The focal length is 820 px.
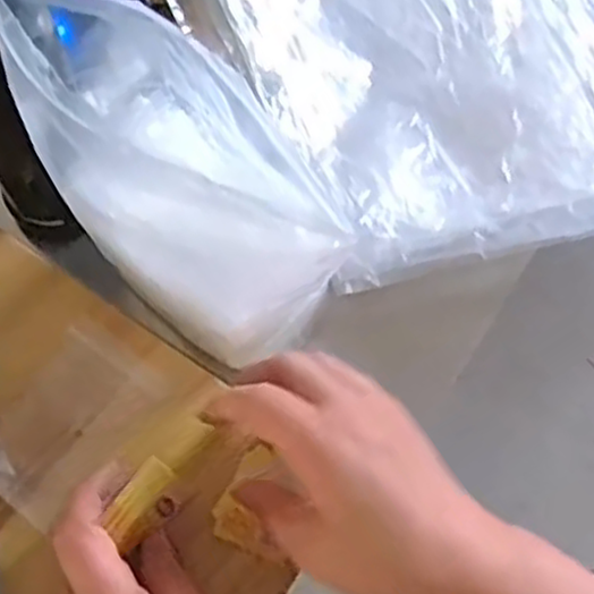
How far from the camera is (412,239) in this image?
496mm

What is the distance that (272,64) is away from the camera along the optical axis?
0.540 metres

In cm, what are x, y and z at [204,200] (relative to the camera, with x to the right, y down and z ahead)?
(-3.5, -3.7, 30.9)

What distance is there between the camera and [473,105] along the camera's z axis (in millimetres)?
551

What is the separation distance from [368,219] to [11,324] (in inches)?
8.51

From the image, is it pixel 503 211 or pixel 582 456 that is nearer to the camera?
pixel 503 211

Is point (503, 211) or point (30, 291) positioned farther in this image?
point (503, 211)

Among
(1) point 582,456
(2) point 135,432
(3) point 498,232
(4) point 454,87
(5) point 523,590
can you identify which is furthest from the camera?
(1) point 582,456

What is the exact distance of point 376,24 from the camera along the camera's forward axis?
22.57 inches

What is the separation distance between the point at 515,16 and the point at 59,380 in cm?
39.3

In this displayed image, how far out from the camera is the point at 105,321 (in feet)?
1.501

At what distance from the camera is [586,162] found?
0.526 meters

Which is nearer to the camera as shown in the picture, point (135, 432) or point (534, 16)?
point (135, 432)

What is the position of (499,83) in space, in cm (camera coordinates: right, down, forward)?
(13.5, -14.3, 55.7)

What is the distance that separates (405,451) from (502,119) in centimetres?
27.4

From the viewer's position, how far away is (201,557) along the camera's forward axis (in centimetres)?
41.1

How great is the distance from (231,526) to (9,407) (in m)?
0.139

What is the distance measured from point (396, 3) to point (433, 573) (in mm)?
398

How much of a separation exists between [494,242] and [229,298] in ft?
0.671

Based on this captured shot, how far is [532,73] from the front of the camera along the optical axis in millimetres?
557

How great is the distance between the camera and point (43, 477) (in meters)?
0.425

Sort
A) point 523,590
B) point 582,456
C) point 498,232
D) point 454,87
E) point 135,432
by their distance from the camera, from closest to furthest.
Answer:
point 523,590
point 135,432
point 498,232
point 454,87
point 582,456

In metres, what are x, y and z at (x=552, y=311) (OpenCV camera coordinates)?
(0.306, 0.016, 1.010)
